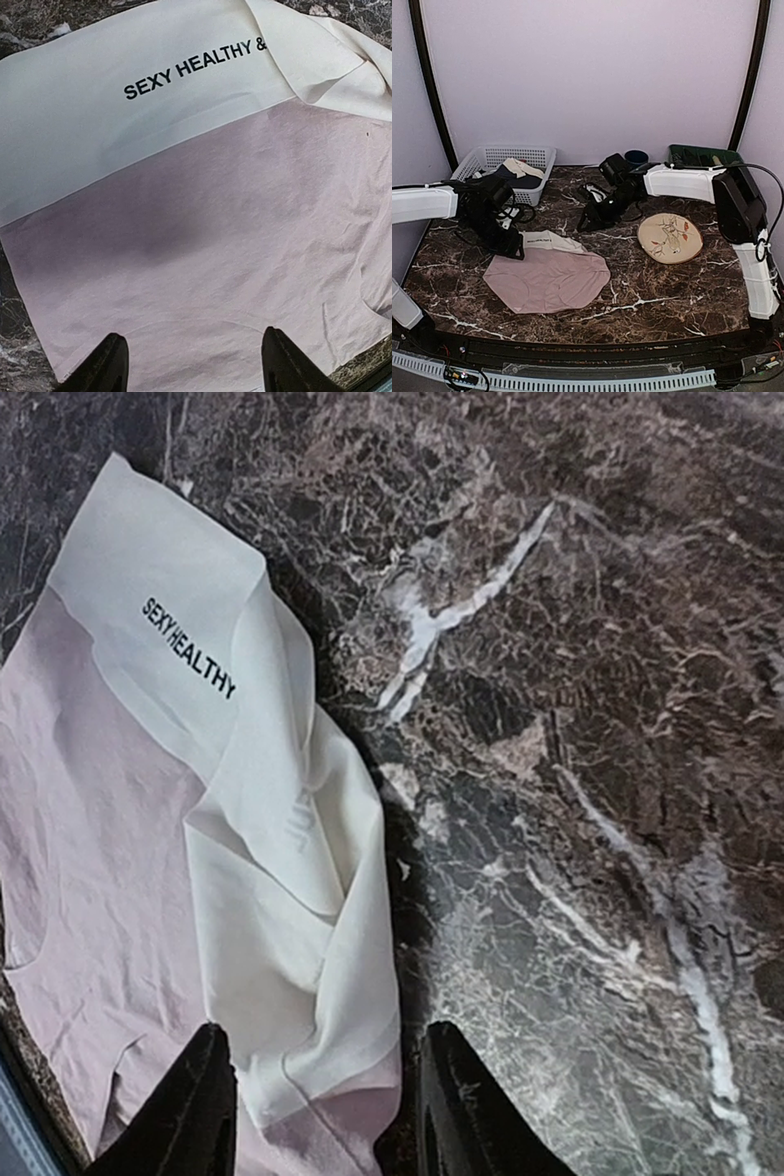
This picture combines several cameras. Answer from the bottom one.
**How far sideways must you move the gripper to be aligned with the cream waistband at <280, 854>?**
That's 0.013 meters to the left.

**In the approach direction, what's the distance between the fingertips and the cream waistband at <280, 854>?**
0.069 meters forward.

